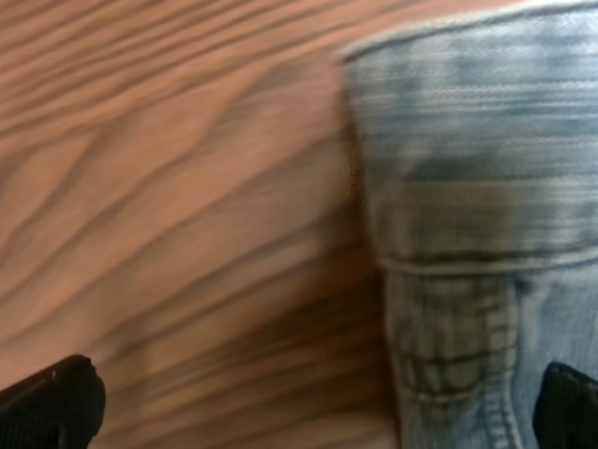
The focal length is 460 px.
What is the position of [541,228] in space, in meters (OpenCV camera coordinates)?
(0.051, 0.001, 0.094)

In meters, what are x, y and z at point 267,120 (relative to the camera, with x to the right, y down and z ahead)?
(-0.007, -0.025, 0.109)

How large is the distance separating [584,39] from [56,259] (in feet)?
0.452

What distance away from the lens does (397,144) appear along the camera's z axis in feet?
0.333

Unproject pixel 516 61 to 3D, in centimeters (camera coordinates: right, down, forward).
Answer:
(4.6, -3.4, 9.4)

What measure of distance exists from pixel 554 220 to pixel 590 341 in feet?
0.087

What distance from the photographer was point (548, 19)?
0.092 m

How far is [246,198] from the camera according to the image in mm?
112

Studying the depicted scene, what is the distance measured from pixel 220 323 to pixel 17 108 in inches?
3.20

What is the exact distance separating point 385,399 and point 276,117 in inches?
2.77

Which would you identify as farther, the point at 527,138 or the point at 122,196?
the point at 122,196

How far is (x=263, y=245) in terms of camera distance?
112 millimetres

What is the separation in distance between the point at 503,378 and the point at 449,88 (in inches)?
2.51

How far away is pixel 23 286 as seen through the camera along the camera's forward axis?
0.431 ft

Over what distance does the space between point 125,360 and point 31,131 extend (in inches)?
2.63

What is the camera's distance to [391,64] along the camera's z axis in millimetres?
101

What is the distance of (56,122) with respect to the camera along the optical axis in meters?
0.125

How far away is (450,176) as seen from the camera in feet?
0.323

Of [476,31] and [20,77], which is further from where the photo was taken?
[20,77]

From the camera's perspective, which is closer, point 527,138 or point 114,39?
point 527,138

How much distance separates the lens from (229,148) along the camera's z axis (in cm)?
11.2
